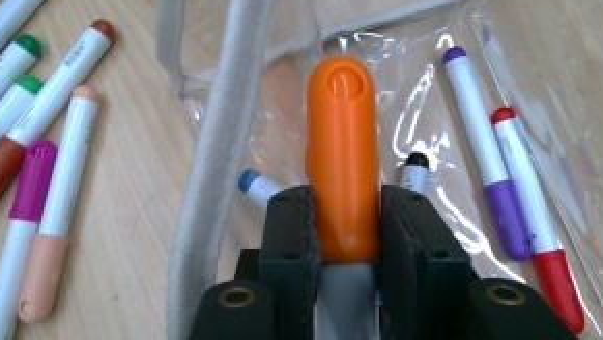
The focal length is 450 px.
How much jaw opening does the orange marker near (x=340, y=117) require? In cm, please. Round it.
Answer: approximately 2 centimeters
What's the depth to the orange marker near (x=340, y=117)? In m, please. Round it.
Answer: approximately 0.12 meters
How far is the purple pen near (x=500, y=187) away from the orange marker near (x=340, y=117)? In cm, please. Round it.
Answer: approximately 17 centimeters
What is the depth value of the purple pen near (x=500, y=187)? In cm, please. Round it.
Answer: approximately 26 centimeters
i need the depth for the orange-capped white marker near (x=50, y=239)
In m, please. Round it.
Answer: approximately 0.24 meters
